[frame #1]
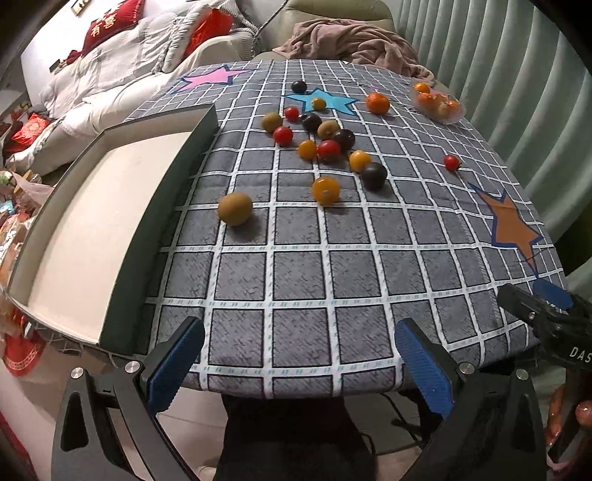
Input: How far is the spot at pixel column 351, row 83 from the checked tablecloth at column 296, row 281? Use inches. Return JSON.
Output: {"value_in": 18.5}
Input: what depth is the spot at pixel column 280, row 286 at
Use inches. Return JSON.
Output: {"value_in": 5.9}
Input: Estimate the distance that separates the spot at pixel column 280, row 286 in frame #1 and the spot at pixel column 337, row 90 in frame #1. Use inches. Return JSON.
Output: {"value_in": 16.0}
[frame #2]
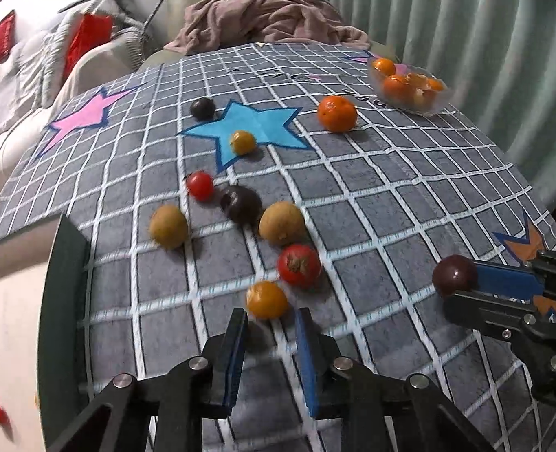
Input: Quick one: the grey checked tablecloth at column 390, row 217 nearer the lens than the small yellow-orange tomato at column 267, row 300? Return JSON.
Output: {"value": false}
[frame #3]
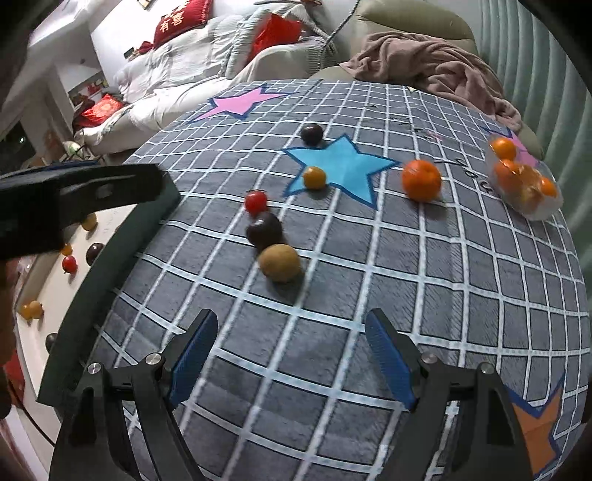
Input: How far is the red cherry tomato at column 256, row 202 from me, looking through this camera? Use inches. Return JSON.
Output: {"value_in": 7.3}
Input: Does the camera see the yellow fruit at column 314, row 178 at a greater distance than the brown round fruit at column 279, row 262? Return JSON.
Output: {"value": true}
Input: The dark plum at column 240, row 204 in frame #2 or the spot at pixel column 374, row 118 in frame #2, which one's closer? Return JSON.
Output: {"value": "dark plum at column 240, row 204 in frame #2"}
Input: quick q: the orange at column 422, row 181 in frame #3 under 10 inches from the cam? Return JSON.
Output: {"value": true}
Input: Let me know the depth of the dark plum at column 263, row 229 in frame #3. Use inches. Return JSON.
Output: {"value_in": 6.3}
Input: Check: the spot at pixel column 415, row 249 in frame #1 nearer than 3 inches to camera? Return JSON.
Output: {"value": false}
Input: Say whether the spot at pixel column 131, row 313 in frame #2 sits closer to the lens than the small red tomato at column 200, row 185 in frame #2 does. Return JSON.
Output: {"value": true}
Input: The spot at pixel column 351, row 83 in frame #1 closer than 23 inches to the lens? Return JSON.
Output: {"value": true}
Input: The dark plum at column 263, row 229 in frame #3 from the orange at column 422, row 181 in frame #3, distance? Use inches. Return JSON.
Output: {"value_in": 5.4}
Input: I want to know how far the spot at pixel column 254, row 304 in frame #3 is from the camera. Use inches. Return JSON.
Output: {"value_in": 5.9}
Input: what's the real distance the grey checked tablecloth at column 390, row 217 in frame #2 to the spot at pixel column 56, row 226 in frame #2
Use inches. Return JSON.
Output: {"value_in": 9.7}
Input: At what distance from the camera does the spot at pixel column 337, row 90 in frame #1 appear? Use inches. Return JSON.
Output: {"value_in": 14.0}
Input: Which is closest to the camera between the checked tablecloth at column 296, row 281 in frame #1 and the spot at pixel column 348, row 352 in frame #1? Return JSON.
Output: {"value": "spot at pixel column 348, row 352 in frame #1"}
